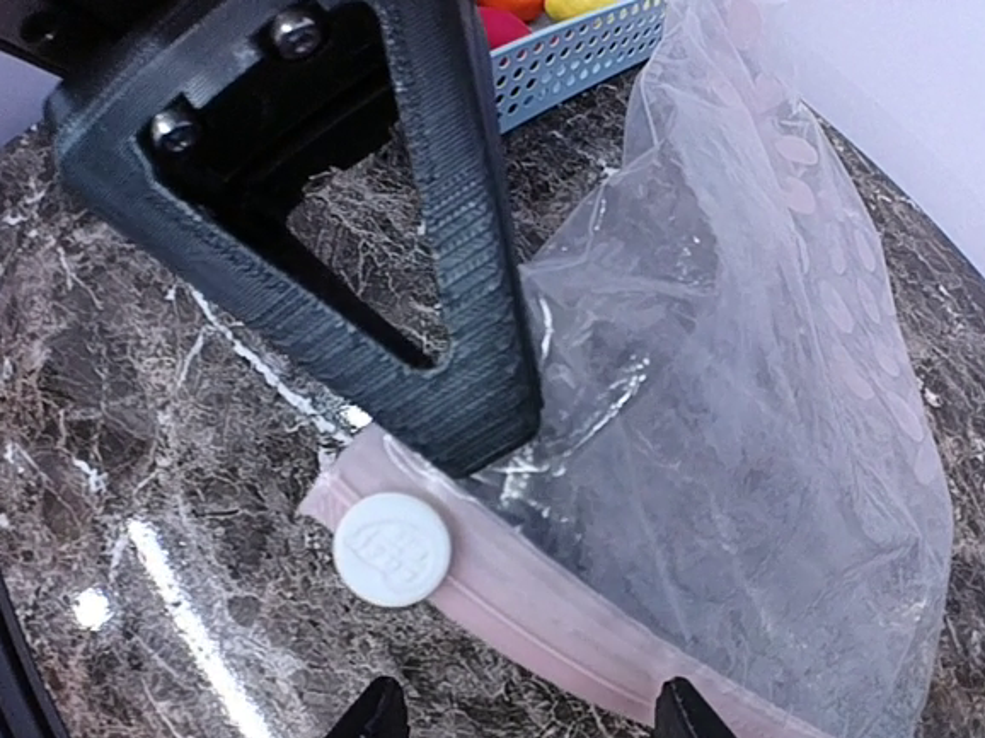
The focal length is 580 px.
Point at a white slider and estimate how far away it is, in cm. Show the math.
Position in the image: (392, 546)
Opposite edges: (351, 507), (434, 591)
Apparent size = sqrt((434 - 351)^2 + (591 - 507)^2) = 118 px
Actual size: about 1.5 cm
Distance = focal length * actual size / apparent size = 580 * 1.5 / 118 = 7.4 cm
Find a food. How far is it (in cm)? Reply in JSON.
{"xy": [505, 21], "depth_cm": 33.1}
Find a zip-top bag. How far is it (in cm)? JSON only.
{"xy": [750, 426], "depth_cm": 30.8}
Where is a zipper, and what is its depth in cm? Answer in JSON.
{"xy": [563, 622], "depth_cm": 8.1}
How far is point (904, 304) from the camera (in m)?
0.36
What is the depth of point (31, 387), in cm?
26.6
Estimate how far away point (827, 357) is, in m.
0.33
